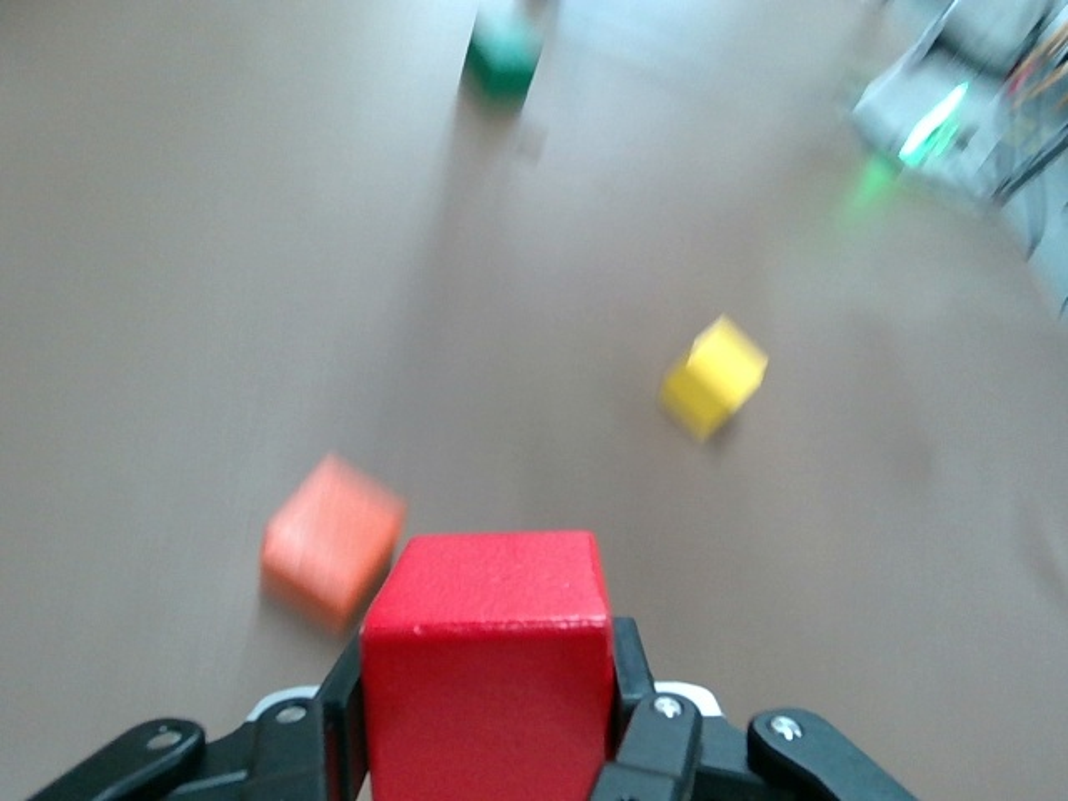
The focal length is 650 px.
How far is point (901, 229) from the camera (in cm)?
80.1
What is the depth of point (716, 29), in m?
0.944
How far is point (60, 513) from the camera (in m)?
0.311
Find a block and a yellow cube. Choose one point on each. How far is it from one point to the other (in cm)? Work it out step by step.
Block: at (488, 626), depth ≈ 12.0 cm
Yellow cube: at (706, 387), depth ≈ 46.0 cm
Offset across the image ≈ 14.0 cm
Depth offset = 46.0 − 12.0 = 34.0 cm
Total distance = √(offset across the image² + depth offset²) = √(14.0² + 34.0²) = 36.8 cm
